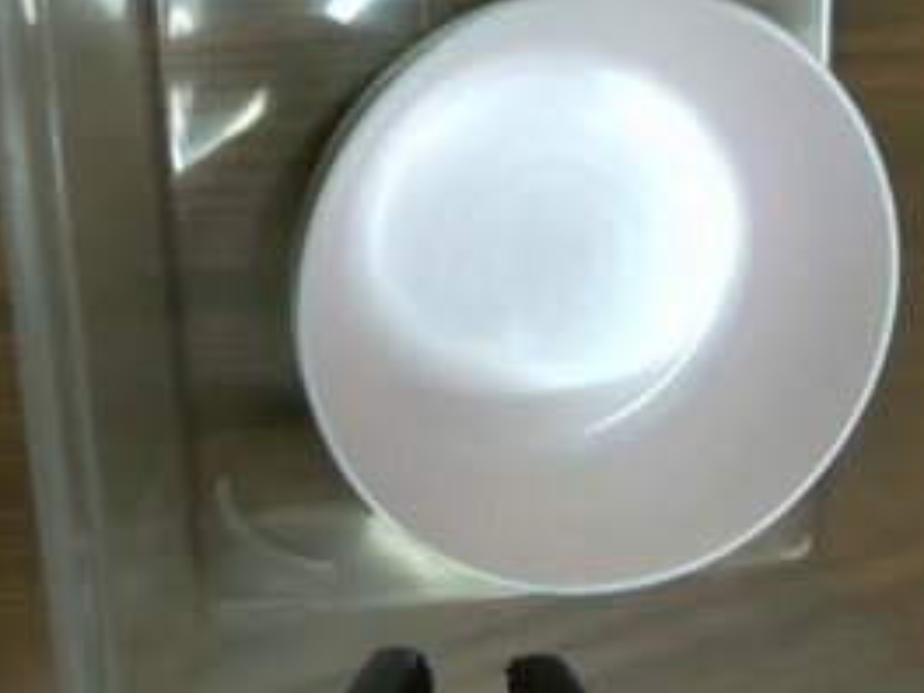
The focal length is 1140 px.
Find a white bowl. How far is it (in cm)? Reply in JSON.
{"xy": [600, 271], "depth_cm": 25.6}
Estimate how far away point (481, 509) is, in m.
0.234
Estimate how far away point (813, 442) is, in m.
0.234
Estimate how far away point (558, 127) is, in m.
0.247
